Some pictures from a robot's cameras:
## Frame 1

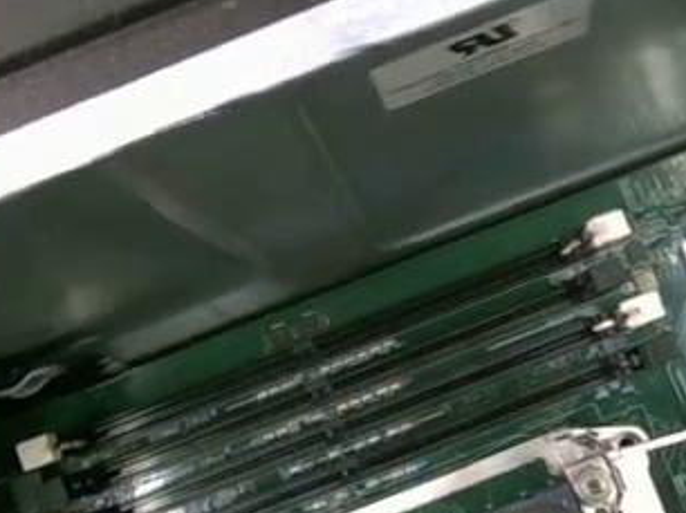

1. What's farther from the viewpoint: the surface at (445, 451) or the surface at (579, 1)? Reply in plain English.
The surface at (445, 451), by depth.
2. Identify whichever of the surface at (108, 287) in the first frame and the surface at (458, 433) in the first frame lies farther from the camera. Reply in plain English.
That's the surface at (458, 433) in the first frame.
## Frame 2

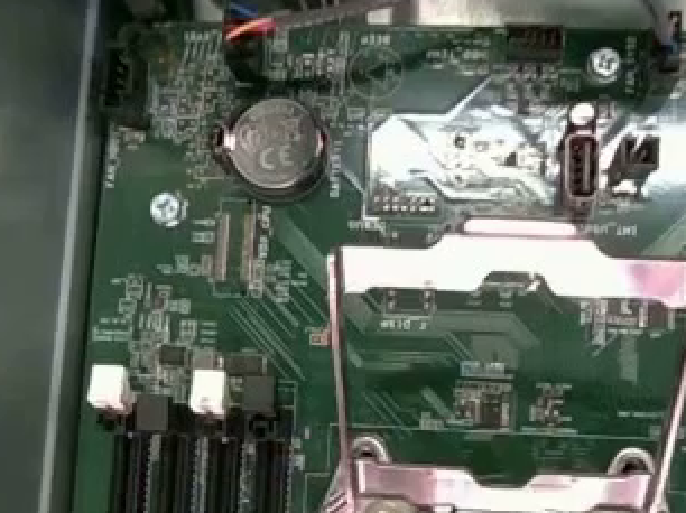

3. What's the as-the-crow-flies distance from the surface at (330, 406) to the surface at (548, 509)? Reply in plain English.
5.0 cm or so.
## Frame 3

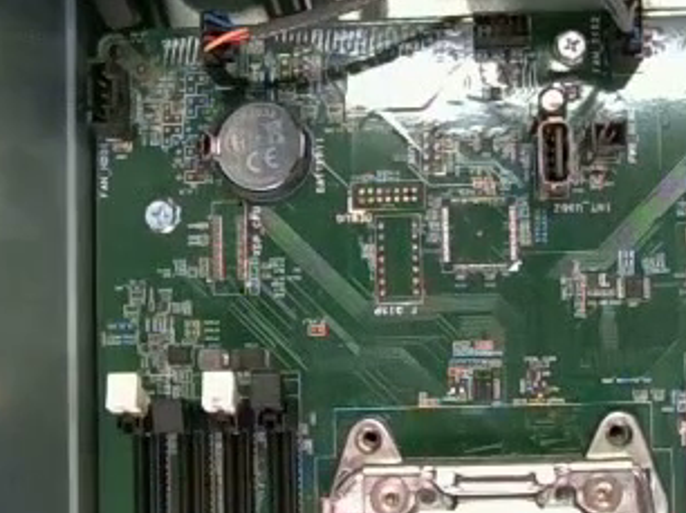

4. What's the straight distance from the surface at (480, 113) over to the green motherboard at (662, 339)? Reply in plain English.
Around 6.6 cm.
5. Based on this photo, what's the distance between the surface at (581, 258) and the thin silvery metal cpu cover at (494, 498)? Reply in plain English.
About 5.7 cm apart.
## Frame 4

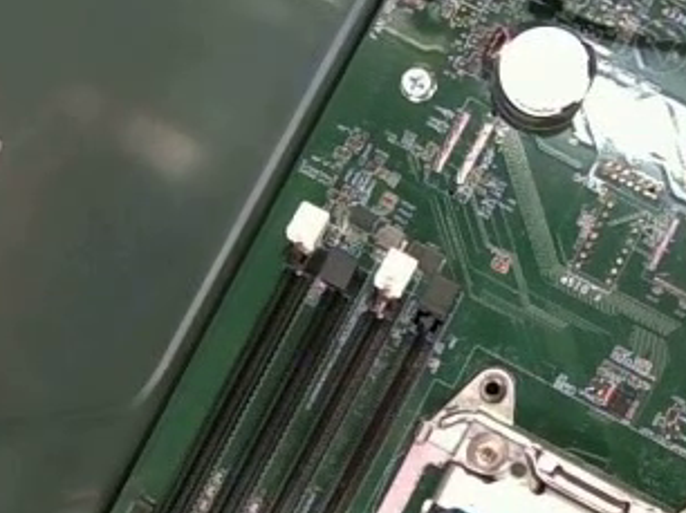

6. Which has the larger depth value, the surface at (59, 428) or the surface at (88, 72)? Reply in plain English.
The surface at (59, 428) is farther.
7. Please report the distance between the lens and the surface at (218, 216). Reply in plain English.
That's 18.4 cm.
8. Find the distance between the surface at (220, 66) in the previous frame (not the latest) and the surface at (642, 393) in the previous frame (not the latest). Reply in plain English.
Somewhere around 11.8 cm.
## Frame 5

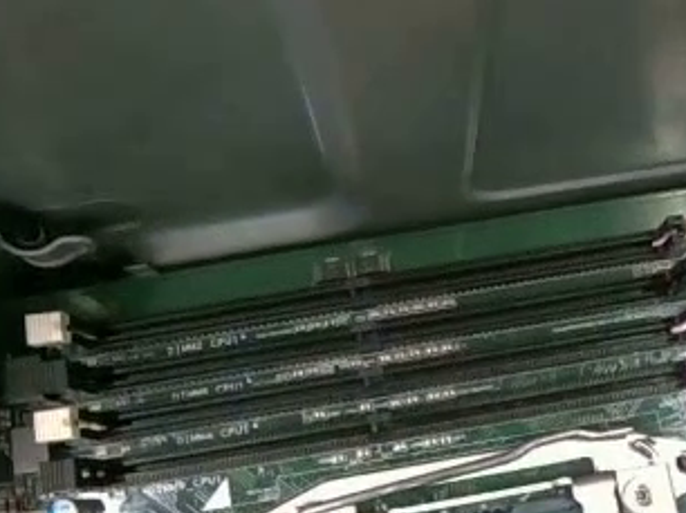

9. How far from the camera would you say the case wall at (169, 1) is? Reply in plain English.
Maybe 11.5 cm.
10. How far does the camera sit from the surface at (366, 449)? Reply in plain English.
About 19.4 cm from the camera.
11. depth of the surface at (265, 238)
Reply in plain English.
The surface at (265, 238) sits about 20.9 cm away.
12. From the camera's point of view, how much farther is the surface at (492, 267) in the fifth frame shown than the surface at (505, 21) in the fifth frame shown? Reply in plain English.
Close to 7.3 cm.
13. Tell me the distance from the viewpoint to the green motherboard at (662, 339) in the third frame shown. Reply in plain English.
19.2 cm or so.
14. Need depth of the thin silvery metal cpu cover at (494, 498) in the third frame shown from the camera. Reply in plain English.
About 18.8 cm.
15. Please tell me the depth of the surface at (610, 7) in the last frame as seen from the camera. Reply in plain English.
I'd estimate 12.7 cm.
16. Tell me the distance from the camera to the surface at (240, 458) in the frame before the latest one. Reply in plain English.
The surface at (240, 458) in the frame before the latest one sits about 19.5 cm away.
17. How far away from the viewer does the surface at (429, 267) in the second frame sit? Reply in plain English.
Depth: 14.2 cm.
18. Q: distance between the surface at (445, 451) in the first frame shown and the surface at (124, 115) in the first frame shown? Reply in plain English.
Around 15.4 cm.
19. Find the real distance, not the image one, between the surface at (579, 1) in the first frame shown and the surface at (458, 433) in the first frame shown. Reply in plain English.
approx 12.4 cm
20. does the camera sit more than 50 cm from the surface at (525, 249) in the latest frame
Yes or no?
No.
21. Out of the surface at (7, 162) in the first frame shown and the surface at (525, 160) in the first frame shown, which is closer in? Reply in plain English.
That would be the surface at (7, 162) in the first frame shown.
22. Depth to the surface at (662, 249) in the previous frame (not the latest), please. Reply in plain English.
Somewhere near 19.0 cm.
